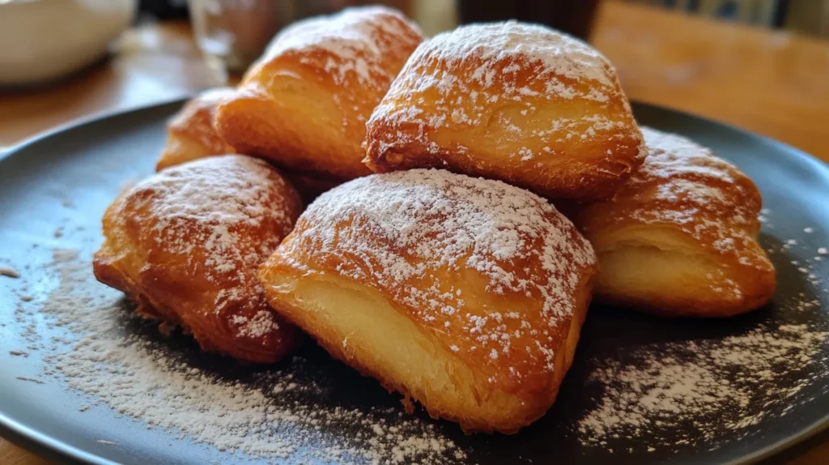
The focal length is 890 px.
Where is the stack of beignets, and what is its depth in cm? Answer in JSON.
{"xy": [427, 230], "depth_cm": 19.5}
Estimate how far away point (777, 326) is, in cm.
21.5
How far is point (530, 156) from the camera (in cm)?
20.4
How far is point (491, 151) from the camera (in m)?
0.206
